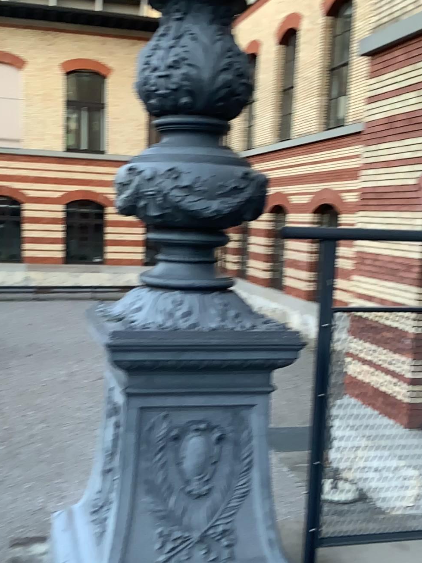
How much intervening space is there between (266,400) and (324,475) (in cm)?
38

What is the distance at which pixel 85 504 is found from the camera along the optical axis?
1.68 meters

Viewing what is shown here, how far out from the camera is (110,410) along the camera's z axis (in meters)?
1.64

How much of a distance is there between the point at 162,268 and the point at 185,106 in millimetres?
388

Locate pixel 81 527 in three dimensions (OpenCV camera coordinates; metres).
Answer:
(-0.32, 0.60, 1.65)

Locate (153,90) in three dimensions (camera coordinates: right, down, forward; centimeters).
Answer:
(-14, -45, 163)

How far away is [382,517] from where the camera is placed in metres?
1.99

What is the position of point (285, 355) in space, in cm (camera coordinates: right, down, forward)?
(18, 17, 161)

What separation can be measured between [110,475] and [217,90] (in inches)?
36.7

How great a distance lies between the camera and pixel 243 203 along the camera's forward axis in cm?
163

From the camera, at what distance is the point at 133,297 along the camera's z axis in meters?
1.64

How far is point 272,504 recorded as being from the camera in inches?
75.6

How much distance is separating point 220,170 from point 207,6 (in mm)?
378

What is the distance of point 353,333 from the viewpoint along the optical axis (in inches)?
74.8

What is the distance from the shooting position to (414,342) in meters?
1.94

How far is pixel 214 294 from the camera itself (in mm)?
1689
